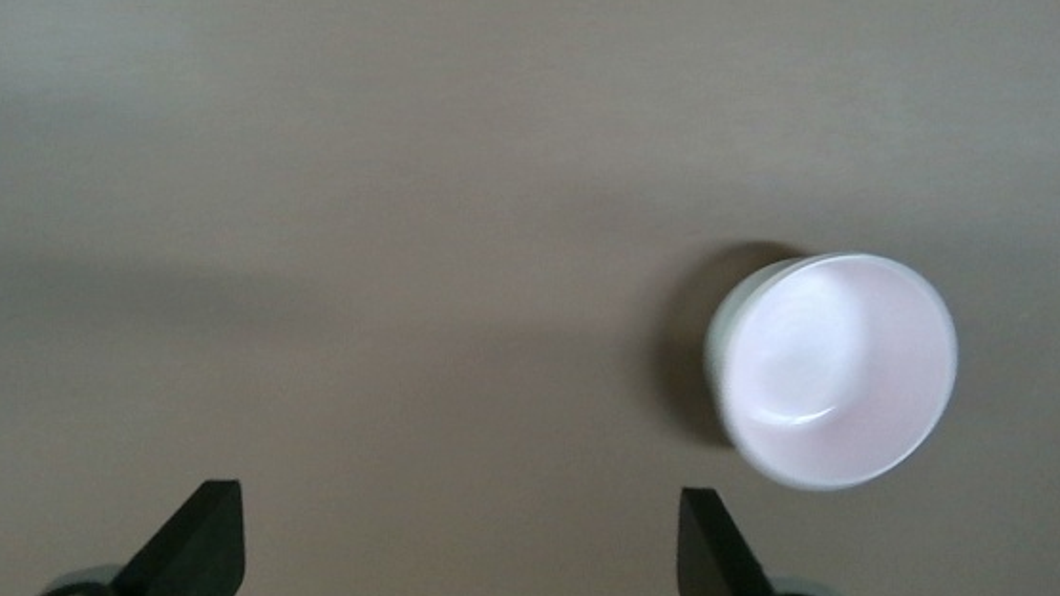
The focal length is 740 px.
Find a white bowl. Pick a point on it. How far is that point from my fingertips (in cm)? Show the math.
Where the fingertips would meet: pixel (461, 528), depth ~ 16.4 cm
White bowl: pixel (831, 350), depth ~ 39.3 cm
Ahead = object depth - fingertip depth = 39.3 - 16.4 = 22.9 cm
Right of the fingertips ~ 18.3 cm
Down from the fingertips ~ -0.8 cm
Straight-line distance = sqrt(ahead**2 + right**2 + down**2) = sqrt(22.9**2 + 18.3**2 + (-0.8)**2) = 29.3 cm
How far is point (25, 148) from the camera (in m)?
0.347
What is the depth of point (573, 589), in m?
0.411
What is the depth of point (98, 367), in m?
0.366
